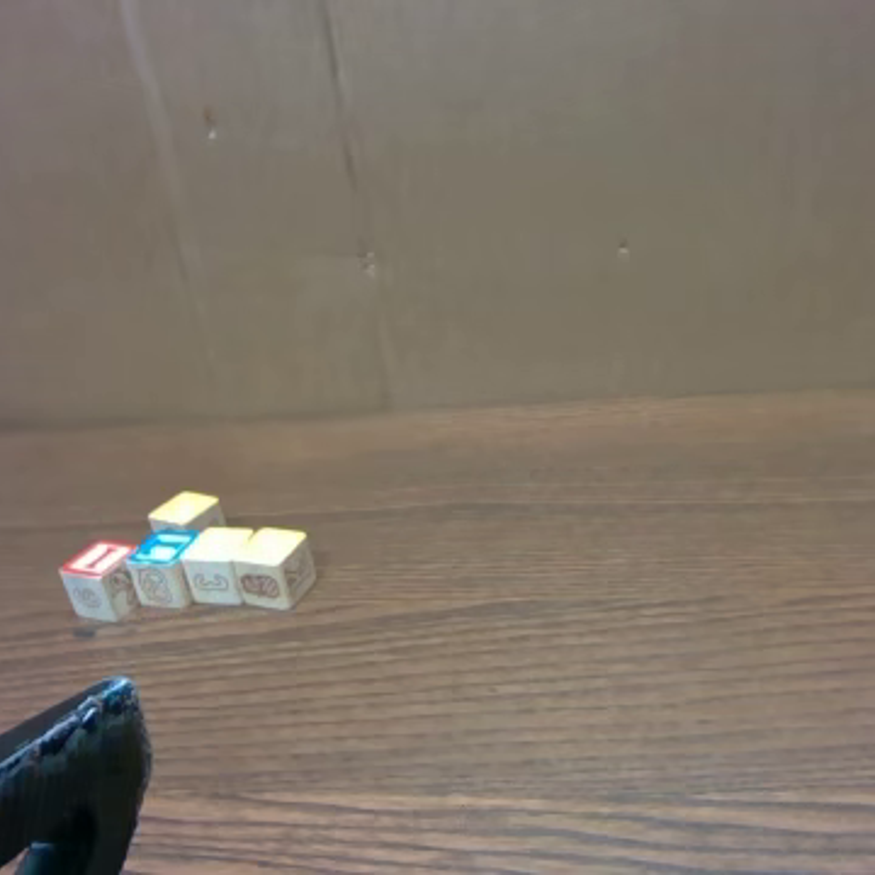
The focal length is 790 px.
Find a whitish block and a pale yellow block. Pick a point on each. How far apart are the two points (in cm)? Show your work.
Whitish block: pixel (96, 574), depth ≈ 41.3 cm
Pale yellow block: pixel (207, 557), depth ≈ 41.9 cm
Gap in the image plane ≈ 5.8 cm
Depth gap = 41.9 − 41.3 = 0.6 cm
Straight-line distance = √(gap in the image plane² + depth gap²) = √(5.8² + 0.6²) = 5.8 cm
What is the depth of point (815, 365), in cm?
60.5
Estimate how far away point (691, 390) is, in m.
0.623
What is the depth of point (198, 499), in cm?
47.5
